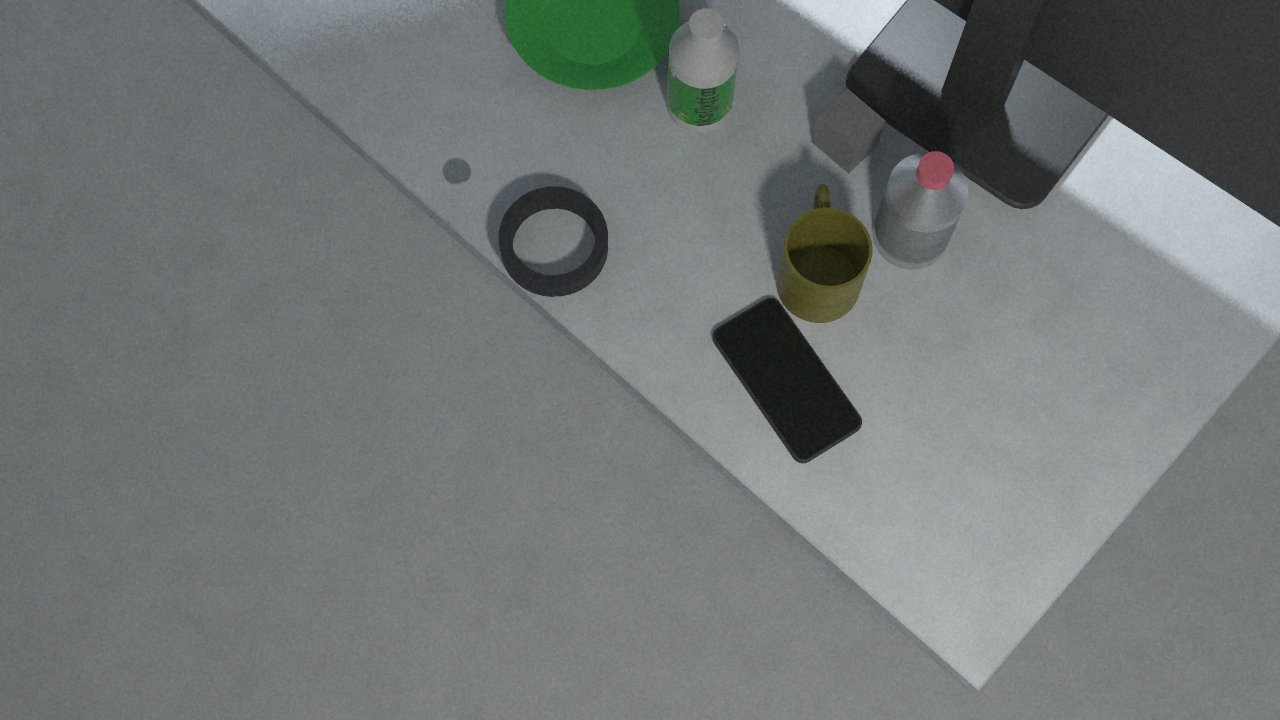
> Find the real distance, not the image one, between the bottle at (x=919, y=210) and the phone at (x=787, y=380). Answer in meters. A rough figure will do. Number only.
0.2
> From the camera's point of view, which is nearer: the coin at (x=457, y=171) or the spot at (x=198, y=188)?
coin at (x=457, y=171)
> What distance separates the phone at (x=787, y=380) from the camera (meters)? A rough figure will do. Number only.
1.5
> the depth at the spot at (x=813, y=433) (meters)? A rough figure will do. Number only.
1.5
